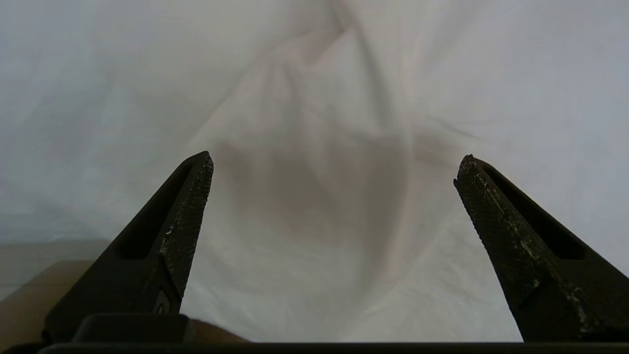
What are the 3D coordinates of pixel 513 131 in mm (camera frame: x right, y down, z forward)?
(103, -24, 164)

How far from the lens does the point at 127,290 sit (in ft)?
0.221

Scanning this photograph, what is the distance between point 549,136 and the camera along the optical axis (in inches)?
6.71

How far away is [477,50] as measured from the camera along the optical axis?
147 millimetres

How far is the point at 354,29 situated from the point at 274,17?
0.037 m

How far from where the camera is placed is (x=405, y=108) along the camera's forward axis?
0.484 feet

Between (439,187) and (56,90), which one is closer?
(56,90)

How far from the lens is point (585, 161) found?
181mm

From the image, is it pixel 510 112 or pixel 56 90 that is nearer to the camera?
pixel 56 90

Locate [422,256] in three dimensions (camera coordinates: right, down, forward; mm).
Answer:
(62, 46, 185)

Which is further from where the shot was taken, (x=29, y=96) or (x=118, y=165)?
(x=118, y=165)

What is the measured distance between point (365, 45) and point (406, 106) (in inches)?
1.31

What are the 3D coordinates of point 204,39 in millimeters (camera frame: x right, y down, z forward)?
(-48, -59, 136)

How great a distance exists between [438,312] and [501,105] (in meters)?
0.136

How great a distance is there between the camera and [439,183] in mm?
166

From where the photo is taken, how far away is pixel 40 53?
120 mm

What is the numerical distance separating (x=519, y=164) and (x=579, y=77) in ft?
0.171

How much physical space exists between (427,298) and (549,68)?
0.146m

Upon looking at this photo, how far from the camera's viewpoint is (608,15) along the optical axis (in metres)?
0.154

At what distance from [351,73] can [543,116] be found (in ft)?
0.355

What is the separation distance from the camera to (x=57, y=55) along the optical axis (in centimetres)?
12.2
